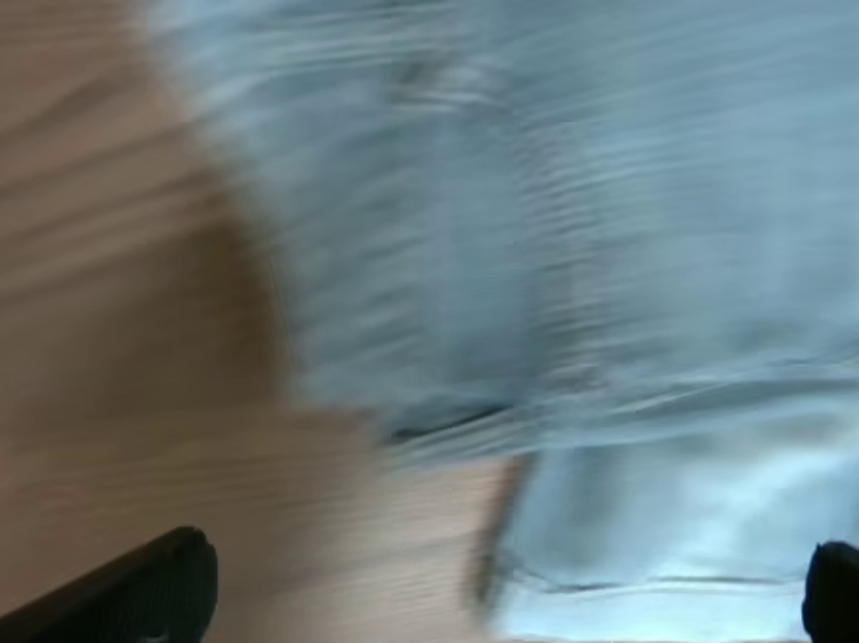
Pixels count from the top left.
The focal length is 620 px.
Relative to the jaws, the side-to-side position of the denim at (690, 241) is 69 millimeters to the right.
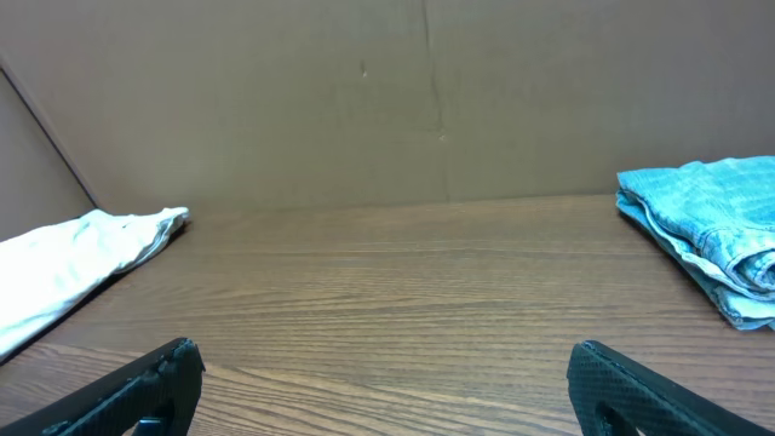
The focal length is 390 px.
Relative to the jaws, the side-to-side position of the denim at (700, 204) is 307 millimeters to the right.
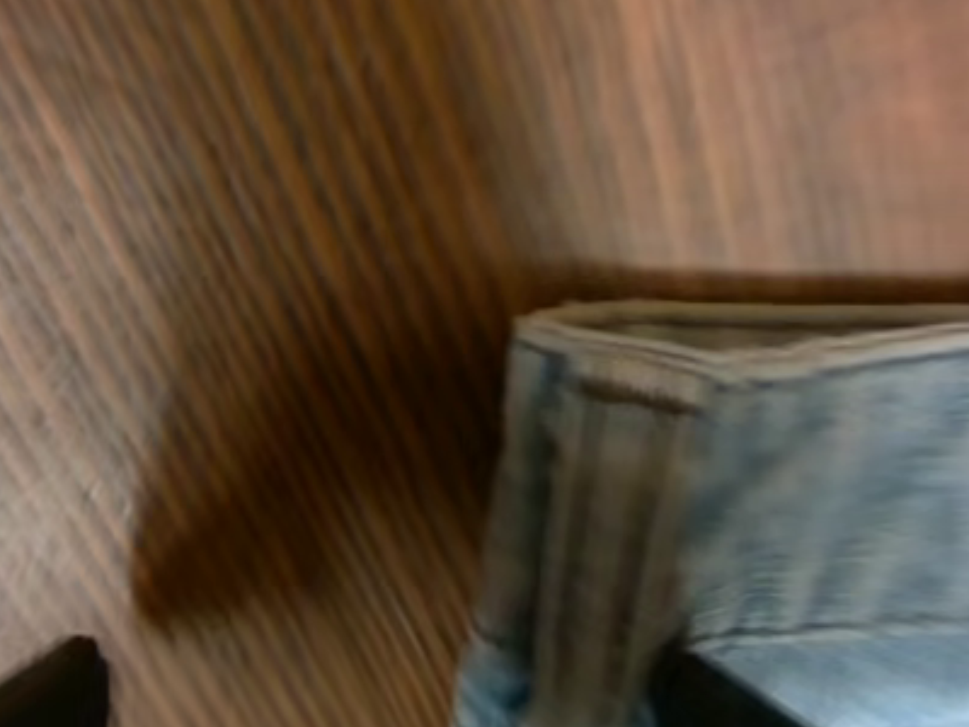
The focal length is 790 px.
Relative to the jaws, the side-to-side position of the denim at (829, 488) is 54 millimeters to the right.
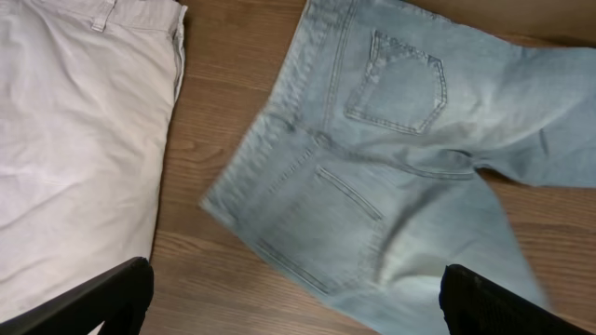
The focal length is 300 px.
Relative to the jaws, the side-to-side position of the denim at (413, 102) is 155 millimeters to the right.
